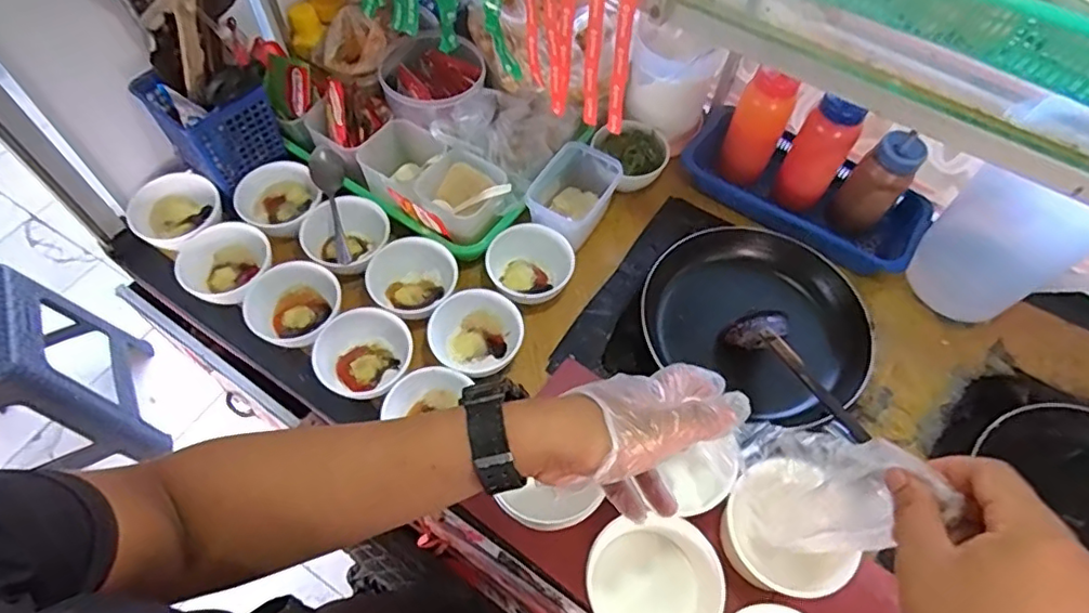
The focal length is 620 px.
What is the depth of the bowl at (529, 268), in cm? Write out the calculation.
Endpoints: (484, 263), (575, 263)
Actual size ≈ 10.0 cm
Apparent size = 575 − 484 = 91 px
Distance from the camera = focal length × actual size / apparent size = 620 × 10.0 / 91 = 68.1 cm
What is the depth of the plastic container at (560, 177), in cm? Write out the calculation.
Endpoints: (600, 150), (547, 227)
Actual size ≈ 10.7 cm
Apparent size = √((600 − 547)² + (227 − 150)²) = 93 px
Distance from the camera = focal length × actual size / apparent size = 620 × 10.7 / 93 = 71.3 cm
